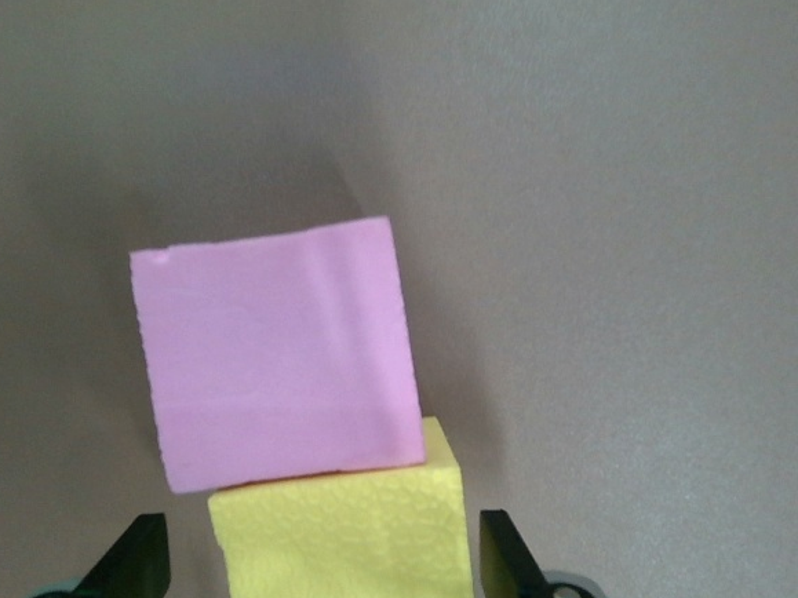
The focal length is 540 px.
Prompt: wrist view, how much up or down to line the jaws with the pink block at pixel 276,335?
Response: Move 2.4 inches up.

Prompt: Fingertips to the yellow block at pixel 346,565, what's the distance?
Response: My estimate: 1.6 inches.

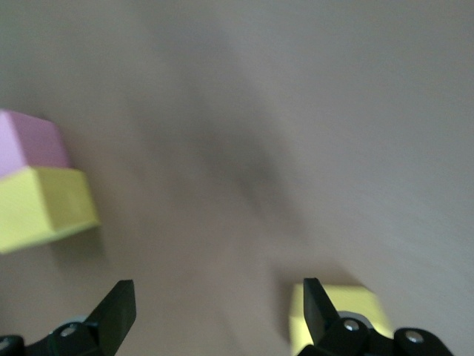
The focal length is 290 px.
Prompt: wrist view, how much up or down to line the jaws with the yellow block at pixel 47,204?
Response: Move 1.1 inches up.

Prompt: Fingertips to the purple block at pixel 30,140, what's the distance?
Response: My estimate: 9.1 inches.

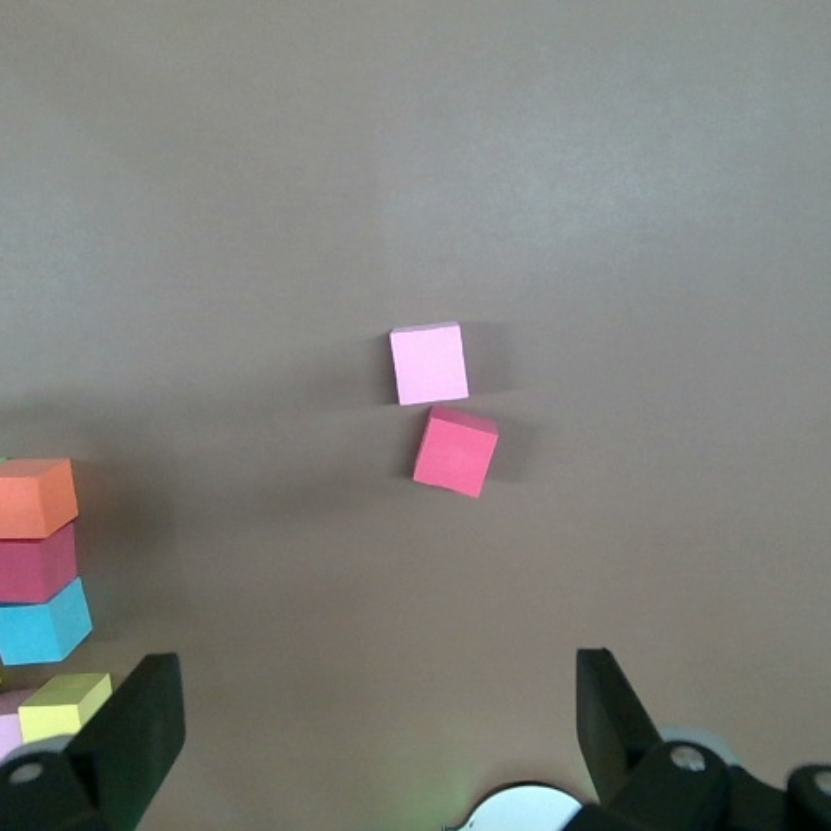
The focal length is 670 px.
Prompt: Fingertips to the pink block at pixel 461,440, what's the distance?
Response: My estimate: 16.5 inches.

